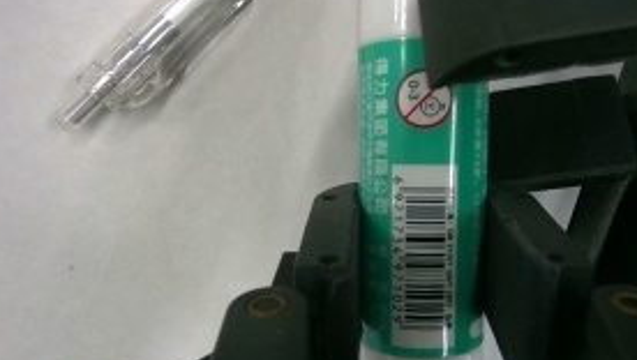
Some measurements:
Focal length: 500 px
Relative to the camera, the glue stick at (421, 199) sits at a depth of 7.5 cm.
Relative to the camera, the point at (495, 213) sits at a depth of 7.5 cm.
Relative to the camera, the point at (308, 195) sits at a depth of 15.4 cm.
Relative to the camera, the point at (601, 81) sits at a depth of 11.0 cm.
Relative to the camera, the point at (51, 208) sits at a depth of 14.4 cm.
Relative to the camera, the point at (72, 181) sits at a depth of 14.4 cm.
